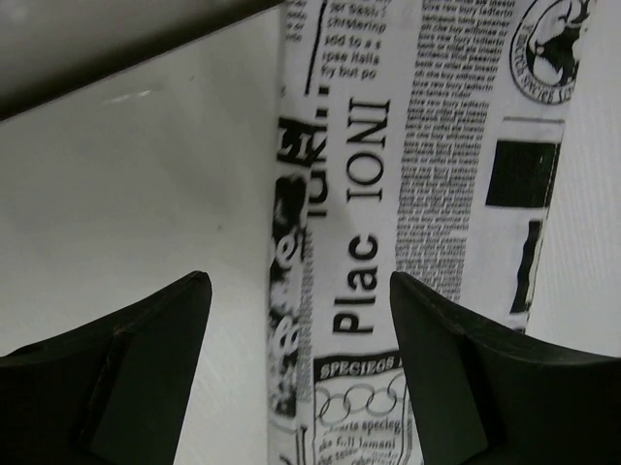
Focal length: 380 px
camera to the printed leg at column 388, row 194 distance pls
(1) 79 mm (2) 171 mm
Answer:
(2) 171 mm
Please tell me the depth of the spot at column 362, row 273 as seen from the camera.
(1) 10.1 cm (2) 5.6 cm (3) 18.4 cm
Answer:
(3) 18.4 cm
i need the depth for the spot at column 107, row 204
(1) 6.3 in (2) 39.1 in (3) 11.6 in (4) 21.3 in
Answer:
(1) 6.3 in
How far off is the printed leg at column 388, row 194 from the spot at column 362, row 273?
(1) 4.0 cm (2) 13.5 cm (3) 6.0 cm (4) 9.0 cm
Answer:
(1) 4.0 cm
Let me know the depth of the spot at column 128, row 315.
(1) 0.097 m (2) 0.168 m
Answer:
(1) 0.097 m
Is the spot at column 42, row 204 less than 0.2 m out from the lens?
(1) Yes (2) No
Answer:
(1) Yes
